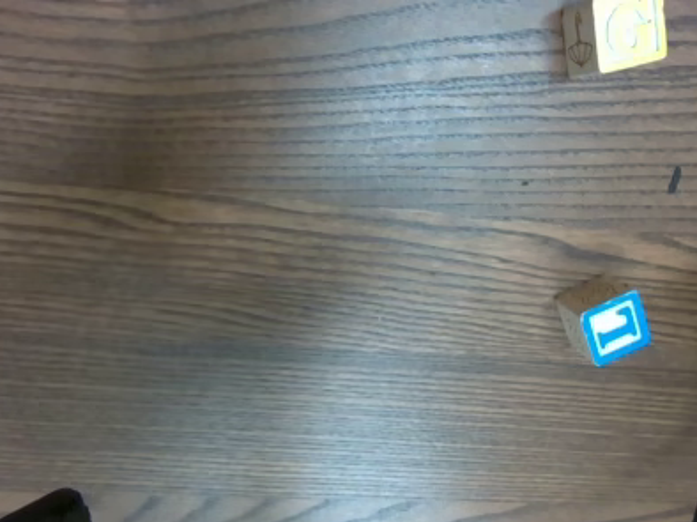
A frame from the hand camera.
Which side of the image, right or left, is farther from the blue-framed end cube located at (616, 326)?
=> left
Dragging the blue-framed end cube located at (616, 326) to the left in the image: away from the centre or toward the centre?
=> toward the centre
